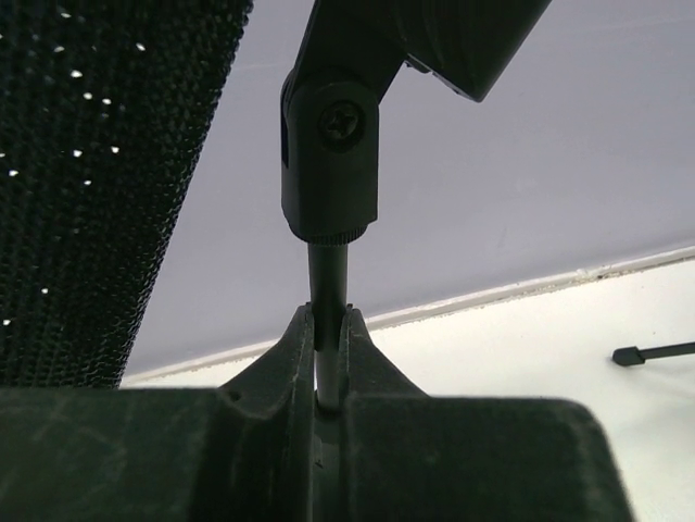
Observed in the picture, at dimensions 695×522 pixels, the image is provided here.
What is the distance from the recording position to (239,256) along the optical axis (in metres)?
0.330

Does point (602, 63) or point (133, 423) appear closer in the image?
point (133, 423)

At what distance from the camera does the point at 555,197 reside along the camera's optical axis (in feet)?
1.250

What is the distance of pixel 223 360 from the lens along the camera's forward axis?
37.9cm

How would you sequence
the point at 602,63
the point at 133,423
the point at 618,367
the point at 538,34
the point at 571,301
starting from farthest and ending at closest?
the point at 571,301, the point at 618,367, the point at 602,63, the point at 538,34, the point at 133,423

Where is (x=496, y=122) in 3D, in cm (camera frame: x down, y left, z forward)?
(-10.6, -10.8, 31.2)

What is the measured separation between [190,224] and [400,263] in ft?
0.590

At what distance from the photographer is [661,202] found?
0.426 meters

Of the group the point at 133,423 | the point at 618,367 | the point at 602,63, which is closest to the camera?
the point at 133,423

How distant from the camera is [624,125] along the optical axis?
13.67 inches

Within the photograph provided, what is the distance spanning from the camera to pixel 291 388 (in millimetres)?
88

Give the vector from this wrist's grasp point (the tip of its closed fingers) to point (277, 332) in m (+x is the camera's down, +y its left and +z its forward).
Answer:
(0.043, 0.061, 0.247)

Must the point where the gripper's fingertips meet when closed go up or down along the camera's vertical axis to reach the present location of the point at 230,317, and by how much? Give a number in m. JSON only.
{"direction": "down", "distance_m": 0.025}

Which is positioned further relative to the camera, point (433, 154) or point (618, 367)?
point (618, 367)

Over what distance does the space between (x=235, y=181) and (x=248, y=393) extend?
0.232 meters

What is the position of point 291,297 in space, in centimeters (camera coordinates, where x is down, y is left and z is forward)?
(2.7, 5.1, 37.2)

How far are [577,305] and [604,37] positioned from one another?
0.777ft

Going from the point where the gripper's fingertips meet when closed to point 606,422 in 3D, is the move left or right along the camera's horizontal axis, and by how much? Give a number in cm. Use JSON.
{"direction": "right", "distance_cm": 2.6}

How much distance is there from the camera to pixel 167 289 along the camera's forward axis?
33.2 centimetres

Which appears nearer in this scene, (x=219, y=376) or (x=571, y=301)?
(x=219, y=376)

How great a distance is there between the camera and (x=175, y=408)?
3.9 centimetres

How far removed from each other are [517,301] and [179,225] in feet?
1.037

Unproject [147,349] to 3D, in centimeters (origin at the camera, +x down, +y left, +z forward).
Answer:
(7.2, 17.6, 36.6)

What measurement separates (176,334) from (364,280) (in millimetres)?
169

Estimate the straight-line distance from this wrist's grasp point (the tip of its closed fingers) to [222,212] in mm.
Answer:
182

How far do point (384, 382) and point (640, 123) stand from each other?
0.381 metres

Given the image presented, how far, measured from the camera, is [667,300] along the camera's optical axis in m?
0.415
